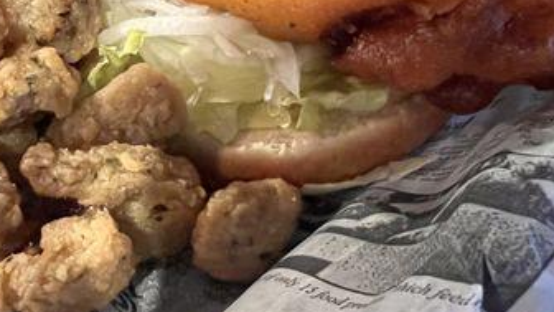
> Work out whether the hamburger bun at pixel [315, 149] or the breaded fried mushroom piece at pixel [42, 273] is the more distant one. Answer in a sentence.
Between the hamburger bun at pixel [315, 149] and the breaded fried mushroom piece at pixel [42, 273], the greater distance from the camera belongs to the hamburger bun.
